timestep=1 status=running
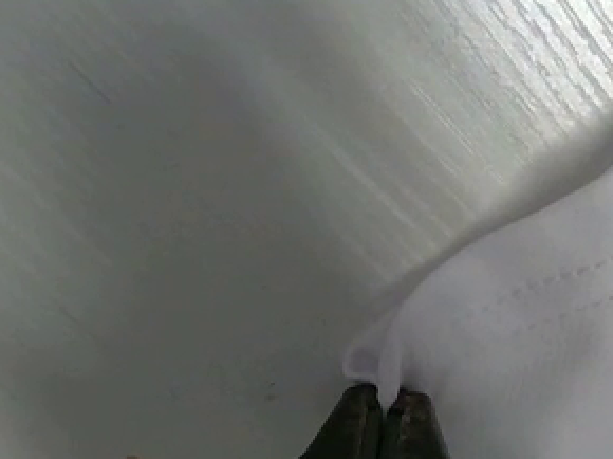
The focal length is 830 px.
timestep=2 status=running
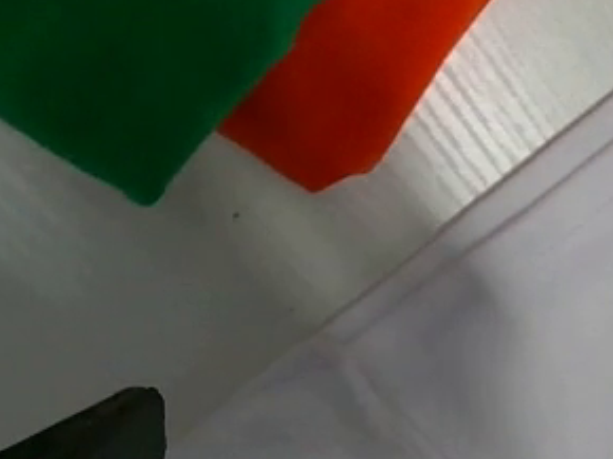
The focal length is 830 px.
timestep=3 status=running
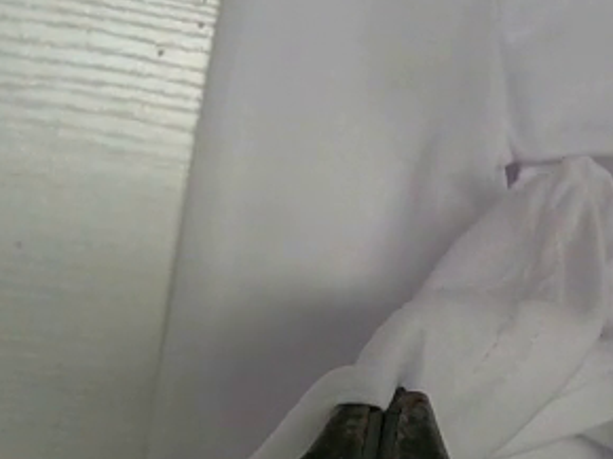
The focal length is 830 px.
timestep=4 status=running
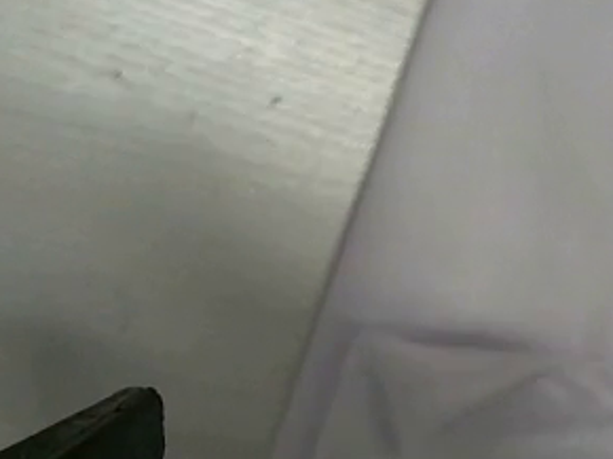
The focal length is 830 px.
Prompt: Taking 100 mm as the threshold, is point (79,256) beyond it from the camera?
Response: yep

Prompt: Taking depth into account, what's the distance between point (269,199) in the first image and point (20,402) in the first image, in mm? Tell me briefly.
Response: ~58 mm

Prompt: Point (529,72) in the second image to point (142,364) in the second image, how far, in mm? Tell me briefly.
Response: Straight line: 110 mm.

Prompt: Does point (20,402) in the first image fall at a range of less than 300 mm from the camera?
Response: yep

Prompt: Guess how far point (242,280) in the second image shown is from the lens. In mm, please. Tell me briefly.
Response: Roughly 192 mm.

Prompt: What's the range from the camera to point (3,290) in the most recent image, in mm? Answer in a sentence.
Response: I'd estimate 208 mm.

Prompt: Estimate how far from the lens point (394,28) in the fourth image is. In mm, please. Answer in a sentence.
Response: I'd estimate 212 mm.

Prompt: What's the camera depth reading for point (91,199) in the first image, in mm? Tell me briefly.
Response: Maybe 141 mm.

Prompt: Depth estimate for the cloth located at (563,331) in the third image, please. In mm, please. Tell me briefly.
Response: Close to 185 mm.

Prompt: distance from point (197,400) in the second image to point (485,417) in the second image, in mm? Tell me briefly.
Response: 70 mm

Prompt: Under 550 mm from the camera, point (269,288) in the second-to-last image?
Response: yep

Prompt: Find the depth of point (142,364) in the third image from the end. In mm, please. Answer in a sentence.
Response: I'd say 195 mm.

